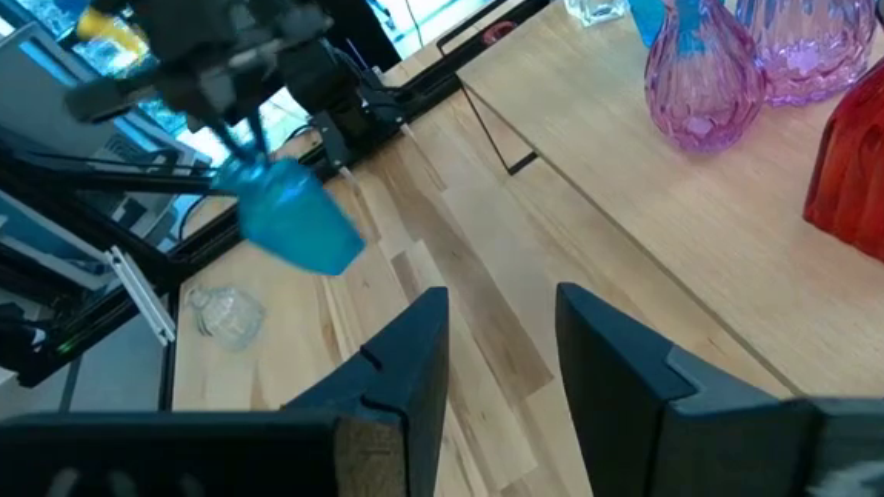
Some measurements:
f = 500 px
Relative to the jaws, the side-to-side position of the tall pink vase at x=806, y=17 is 16.6 centimeters to the right.
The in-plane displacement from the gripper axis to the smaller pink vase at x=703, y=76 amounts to 11.5 centimeters to the right and 3.6 centimeters up.
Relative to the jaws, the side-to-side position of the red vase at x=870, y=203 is 15.7 centimeters to the right.
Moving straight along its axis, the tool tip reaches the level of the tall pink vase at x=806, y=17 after 17.5 centimeters.
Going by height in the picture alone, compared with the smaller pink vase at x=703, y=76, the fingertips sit lower.
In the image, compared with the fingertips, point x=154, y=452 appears lower.
